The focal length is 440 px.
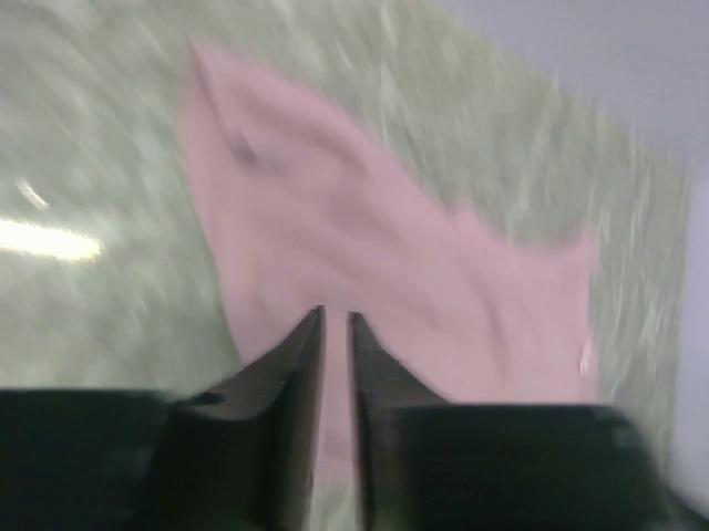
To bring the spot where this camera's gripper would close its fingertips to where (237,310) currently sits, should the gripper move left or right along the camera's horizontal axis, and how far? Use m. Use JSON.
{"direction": "left", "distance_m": 0.078}

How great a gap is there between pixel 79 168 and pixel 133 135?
0.040 metres

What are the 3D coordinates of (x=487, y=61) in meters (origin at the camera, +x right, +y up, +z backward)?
(0.141, 0.216, -0.448)

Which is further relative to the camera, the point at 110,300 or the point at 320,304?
the point at 320,304

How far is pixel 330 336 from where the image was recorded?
0.351 metres

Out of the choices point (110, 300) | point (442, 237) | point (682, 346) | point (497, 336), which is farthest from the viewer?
point (682, 346)

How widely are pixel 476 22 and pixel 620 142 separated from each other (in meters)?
0.287

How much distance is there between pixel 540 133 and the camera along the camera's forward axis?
1.600 ft

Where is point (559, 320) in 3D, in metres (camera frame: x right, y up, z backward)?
(0.239, -0.060, -0.498)

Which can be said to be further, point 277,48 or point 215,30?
point 277,48

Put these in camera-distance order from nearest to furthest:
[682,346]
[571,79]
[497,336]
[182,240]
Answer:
1. [182,240]
2. [497,336]
3. [571,79]
4. [682,346]

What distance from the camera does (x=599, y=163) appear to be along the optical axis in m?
0.545

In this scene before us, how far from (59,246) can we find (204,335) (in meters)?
0.105

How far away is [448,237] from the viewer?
1.362ft

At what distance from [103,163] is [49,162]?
2.9cm

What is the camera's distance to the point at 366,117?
37.3cm

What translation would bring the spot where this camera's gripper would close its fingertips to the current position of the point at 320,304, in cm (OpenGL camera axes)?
(-2.0, -1.1, -19.8)

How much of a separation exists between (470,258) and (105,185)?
0.318 metres

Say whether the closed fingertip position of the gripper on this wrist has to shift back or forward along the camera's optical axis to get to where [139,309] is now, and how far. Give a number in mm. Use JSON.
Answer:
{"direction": "forward", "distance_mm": 133}

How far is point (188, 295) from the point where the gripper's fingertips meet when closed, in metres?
0.183

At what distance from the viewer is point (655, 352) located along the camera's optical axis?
0.601m

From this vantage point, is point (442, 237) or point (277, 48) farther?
point (442, 237)

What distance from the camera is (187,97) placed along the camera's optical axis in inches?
11.81

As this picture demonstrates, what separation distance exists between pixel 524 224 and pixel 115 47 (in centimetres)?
40.3

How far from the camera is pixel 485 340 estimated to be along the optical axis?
0.437 metres

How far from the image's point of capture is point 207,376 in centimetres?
30.2

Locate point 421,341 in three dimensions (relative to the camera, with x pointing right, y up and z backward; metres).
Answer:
(0.063, -0.067, -0.397)
